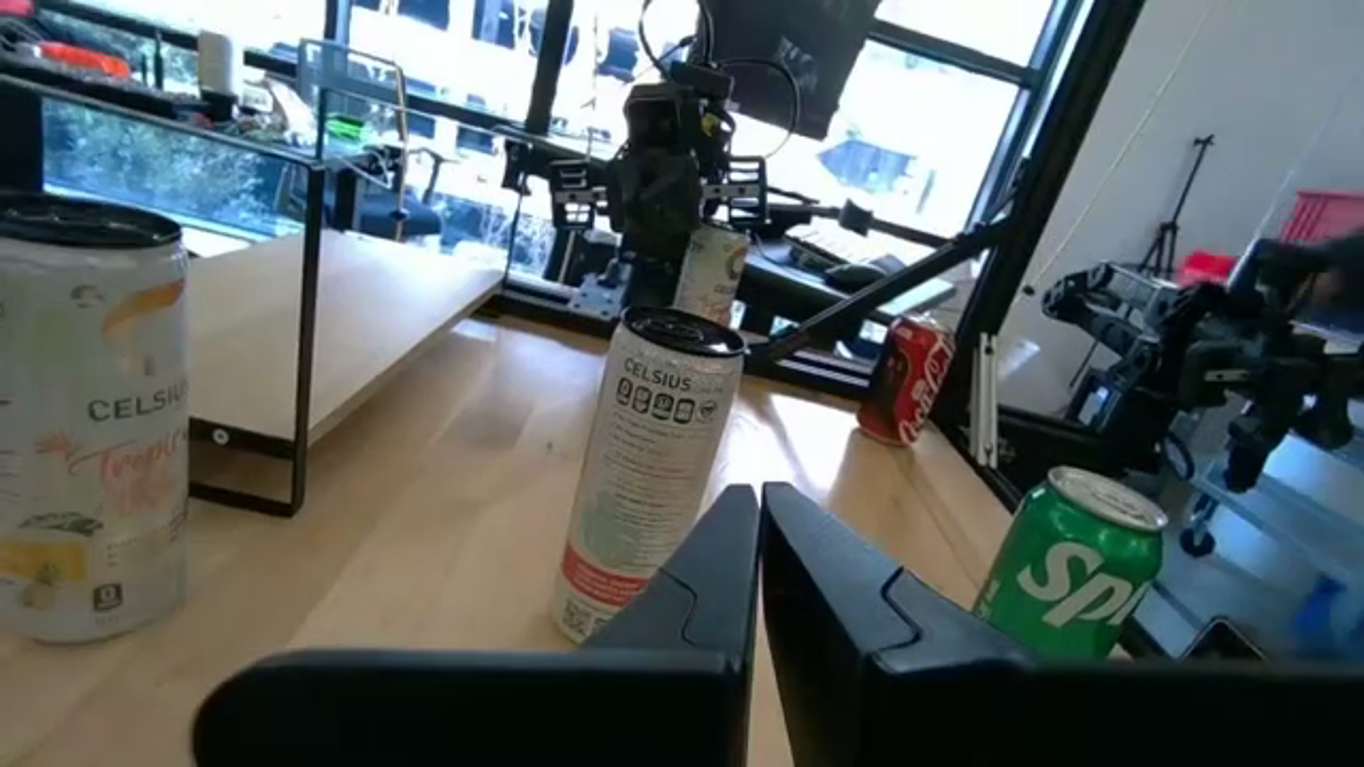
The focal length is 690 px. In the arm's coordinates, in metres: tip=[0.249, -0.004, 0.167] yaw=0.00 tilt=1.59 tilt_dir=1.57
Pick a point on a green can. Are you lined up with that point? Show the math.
Green can: at (1077, 563)
Going straight down, the gripper lands: below the picture
Offset right in the picture ≈ 0.197 m
Offset up in the picture ≈ 0.177 m
Picture right, in the arm's axes = (cos(yaw), sin(yaw)) = (cos(0.00), sin(0.00)) = (1.000, 0.000)
Picture up, in the arm's axes = (-sin(yaw), cos(yaw)) = (0.000, 1.000)
Move = offset right * picture right + offset up * picture up = 0.197 * (1.000, 0.000) + 0.177 * (0.000, 1.000) = (0.197, 0.177) m
Goal = tip + move = (0.249, -0.004) + (0.197, 0.177) = (0.446, 0.173) m
Distance to move = sqrt(0.197^2 + 0.177^2) = 0.265 m
Lined up (within 0.02 m)? 0.265 >= 0.02, so no
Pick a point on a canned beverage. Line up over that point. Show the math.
Canned beverage: at (92, 256)
Going straight down, the gripper lands: below the picture
Offset right in the picture ≈ -0.192 m
Offset up in the picture ≈ 0.114 m
Picture right, in the arm's axes = (cos(yaw), sin(yaw)) = (cos(0.00), sin(0.00)) = (1.000, 0.000)
Picture up, in the arm's axes = (-sin(yaw), cos(yaw)) = (0.000, 1.000)
Move = offset right * picture right + offset up * picture up = -0.192 * (1.000, 0.000) + 0.114 * (0.000, 1.000) = (-0.192, 0.114) m
Goal = tip + move = (0.249, -0.004) + (-0.192, 0.114) = (0.057, 0.110) m
Distance to move = sqrt((-0.192)^2 + 0.114^2) = 0.223 m
Lined up before the move (within 0.02 m)? 0.223 >= 0.02, so no
